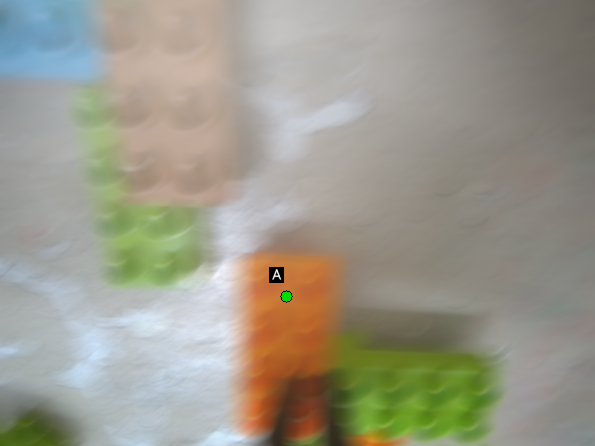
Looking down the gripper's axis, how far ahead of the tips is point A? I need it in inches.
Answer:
0.3
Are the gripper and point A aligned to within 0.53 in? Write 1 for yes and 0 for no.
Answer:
0
